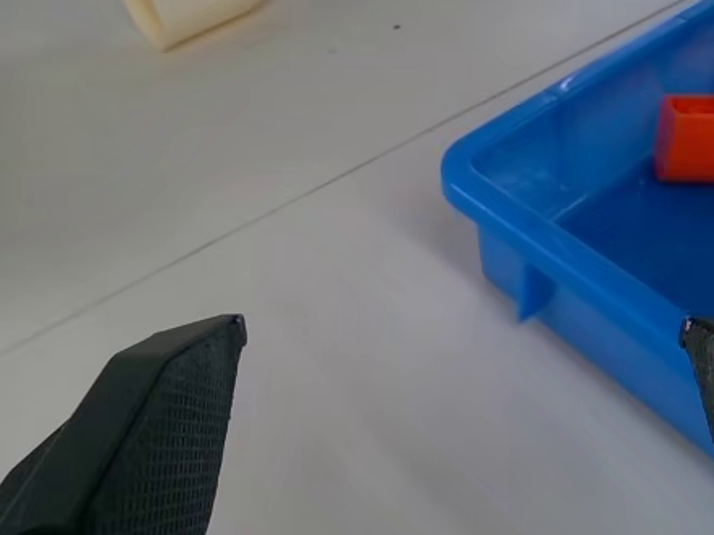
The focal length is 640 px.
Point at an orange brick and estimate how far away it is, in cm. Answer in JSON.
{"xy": [701, 128], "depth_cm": 24.5}
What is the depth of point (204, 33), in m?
0.400
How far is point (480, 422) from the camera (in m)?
0.208
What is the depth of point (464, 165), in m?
0.208
